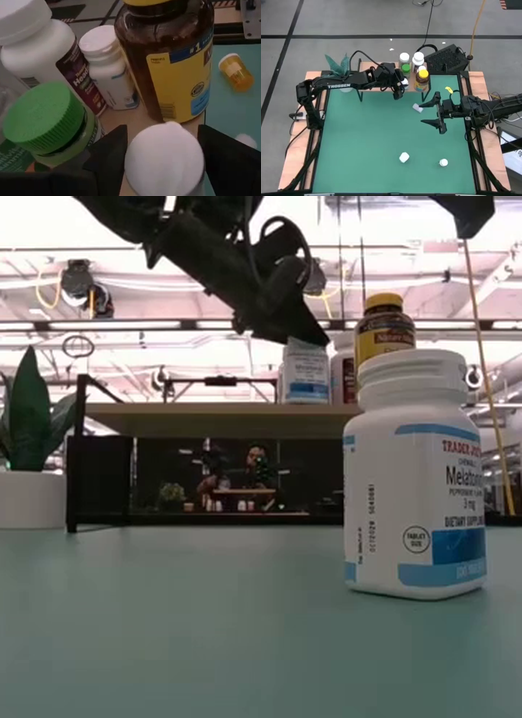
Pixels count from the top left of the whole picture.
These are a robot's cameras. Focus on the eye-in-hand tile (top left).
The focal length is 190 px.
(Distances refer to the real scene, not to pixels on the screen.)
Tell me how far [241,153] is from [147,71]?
0.08 metres

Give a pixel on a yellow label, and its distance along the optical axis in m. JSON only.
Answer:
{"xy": [176, 82], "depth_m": 0.135}

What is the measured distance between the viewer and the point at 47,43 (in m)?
0.16

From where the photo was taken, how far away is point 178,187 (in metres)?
0.07

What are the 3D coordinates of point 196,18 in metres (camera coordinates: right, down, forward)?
(0.042, -0.050, 0.114)

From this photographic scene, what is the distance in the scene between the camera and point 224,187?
74mm

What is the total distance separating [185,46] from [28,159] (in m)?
0.14

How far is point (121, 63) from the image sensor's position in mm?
176

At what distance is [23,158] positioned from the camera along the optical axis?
0.14 metres

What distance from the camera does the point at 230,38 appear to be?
432mm

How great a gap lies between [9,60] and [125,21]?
0.10 metres

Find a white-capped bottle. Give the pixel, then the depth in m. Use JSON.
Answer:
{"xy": [163, 163], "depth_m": 0.077}

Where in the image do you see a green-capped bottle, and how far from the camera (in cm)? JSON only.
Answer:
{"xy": [45, 120], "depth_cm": 11.0}

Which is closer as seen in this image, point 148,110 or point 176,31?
point 176,31

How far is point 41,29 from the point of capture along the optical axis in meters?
0.15

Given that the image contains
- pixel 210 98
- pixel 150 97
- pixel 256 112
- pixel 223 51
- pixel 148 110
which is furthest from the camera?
pixel 223 51

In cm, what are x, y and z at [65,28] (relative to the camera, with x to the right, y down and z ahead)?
(-5.6, -6.1, 16.9)

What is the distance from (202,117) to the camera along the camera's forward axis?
0.19m

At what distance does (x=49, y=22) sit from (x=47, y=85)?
0.207ft

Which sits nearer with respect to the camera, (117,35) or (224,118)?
(117,35)
